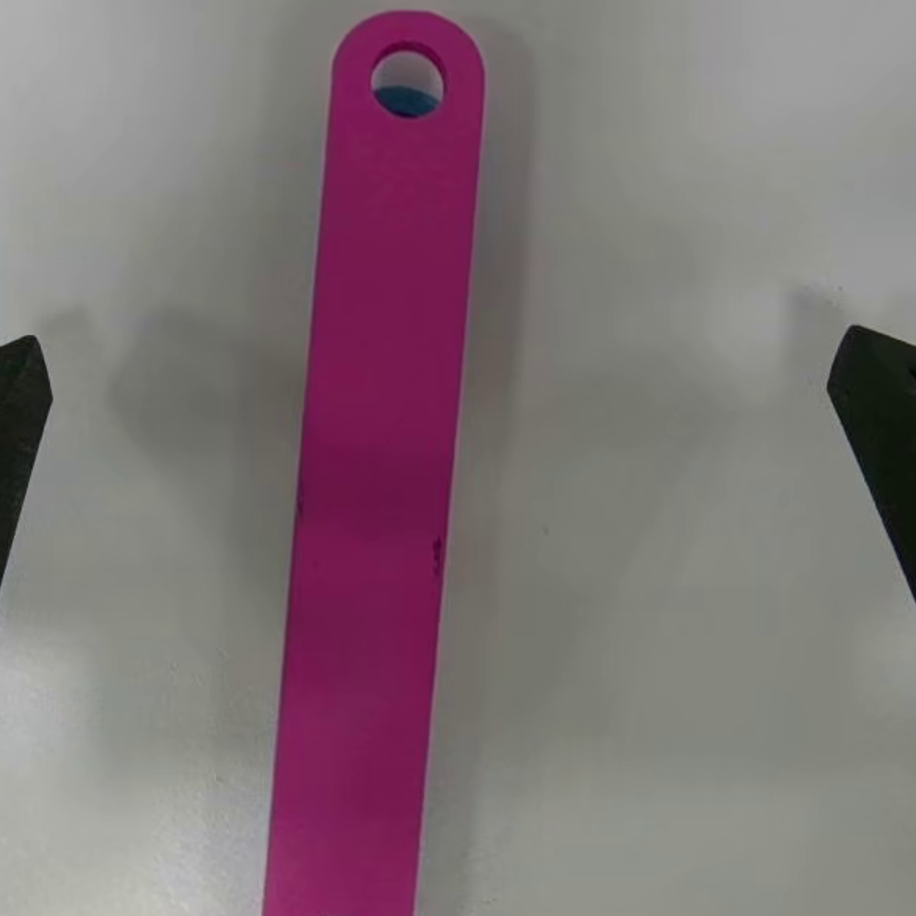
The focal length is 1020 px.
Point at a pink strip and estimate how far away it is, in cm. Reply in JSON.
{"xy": [392, 277], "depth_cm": 12.9}
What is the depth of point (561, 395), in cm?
14.1
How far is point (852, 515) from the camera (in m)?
0.142
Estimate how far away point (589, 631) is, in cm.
14.1
